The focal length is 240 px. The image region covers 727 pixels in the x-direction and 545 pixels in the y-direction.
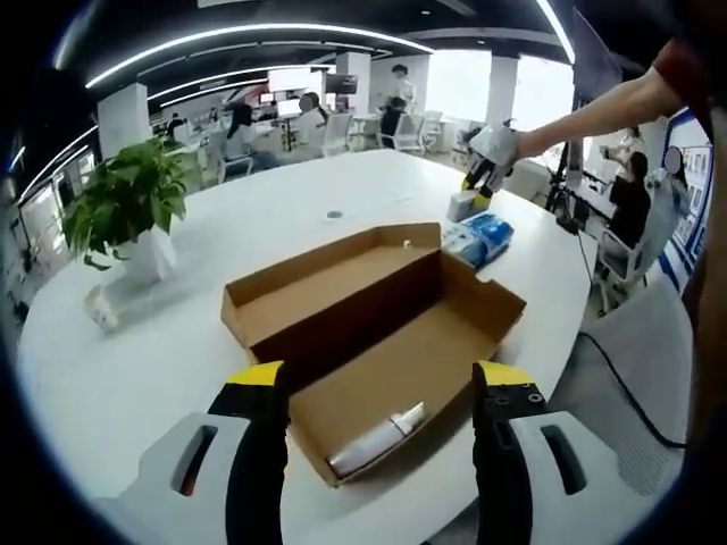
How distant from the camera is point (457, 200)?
0.463 meters

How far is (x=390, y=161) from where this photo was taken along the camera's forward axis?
1.049 m

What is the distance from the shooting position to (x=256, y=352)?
0.694ft

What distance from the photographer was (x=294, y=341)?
0.786 feet

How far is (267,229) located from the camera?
54.2 cm

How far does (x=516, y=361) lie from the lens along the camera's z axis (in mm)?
288

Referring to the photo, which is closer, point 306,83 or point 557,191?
point 557,191

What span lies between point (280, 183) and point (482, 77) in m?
5.339

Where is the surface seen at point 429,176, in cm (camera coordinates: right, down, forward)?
(22.1, -34.6, 89.3)

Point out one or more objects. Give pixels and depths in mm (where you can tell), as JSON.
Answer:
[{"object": "white tube", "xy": [374, 443], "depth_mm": 190}, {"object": "wipes pack", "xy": [483, 239], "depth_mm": 438}, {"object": "brown cardboard shoe box", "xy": [374, 329], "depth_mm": 326}, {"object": "potted plant", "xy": [125, 204]}]

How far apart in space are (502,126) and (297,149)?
8.588 feet

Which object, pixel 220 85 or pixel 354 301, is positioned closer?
pixel 354 301

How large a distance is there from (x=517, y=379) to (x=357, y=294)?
0.210 m

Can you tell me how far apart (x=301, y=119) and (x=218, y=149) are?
3.598 feet

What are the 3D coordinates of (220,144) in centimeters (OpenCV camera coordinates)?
(-184.6, -144.0, 221.8)

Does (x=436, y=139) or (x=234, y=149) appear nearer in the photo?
(x=234, y=149)

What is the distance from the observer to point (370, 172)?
2.975 feet

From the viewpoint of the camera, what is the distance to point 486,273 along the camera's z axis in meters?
0.444
